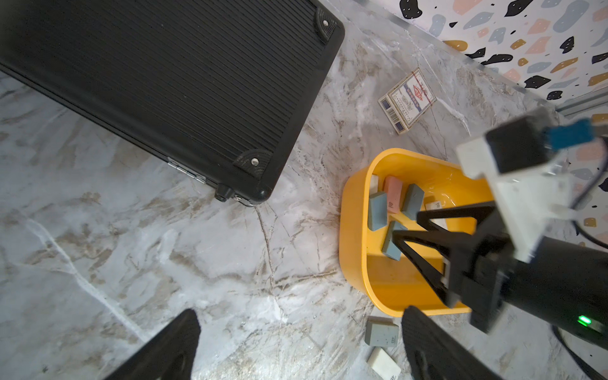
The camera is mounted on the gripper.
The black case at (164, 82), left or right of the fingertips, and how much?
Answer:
0.102 m left.
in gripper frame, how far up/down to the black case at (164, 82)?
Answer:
0.087 m up.
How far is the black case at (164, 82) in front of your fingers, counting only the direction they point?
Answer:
Roughly 0.118 m.
